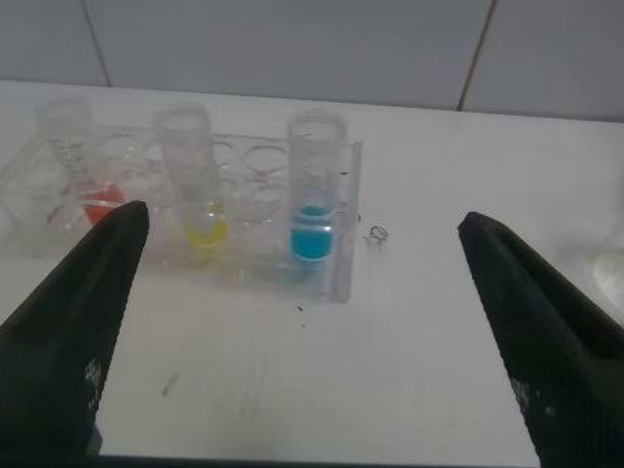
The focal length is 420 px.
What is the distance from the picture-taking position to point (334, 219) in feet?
0.858

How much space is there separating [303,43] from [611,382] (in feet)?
1.370

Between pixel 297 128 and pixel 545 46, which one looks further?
pixel 545 46

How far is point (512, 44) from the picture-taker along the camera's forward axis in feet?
1.341

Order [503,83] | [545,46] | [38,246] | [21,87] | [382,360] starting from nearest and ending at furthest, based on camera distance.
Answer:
[382,360] → [38,246] → [545,46] → [503,83] → [21,87]

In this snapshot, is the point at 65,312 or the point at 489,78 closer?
the point at 65,312

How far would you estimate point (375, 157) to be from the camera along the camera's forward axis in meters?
0.405

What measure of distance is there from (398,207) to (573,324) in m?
0.275

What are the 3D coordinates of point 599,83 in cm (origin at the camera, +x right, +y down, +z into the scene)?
(27.0, -14.2, 42.6)

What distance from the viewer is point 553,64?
1.371ft

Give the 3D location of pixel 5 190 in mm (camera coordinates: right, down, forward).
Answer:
(-293, -42, 375)

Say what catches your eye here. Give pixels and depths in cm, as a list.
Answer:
- yellow tube (191, 176): 23.8 cm

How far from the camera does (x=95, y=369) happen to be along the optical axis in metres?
0.082

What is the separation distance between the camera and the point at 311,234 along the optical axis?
0.263 m

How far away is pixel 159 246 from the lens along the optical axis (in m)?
0.310

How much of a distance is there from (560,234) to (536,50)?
0.183 meters

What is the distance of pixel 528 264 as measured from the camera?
10.1 centimetres

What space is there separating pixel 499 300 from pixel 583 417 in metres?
0.033
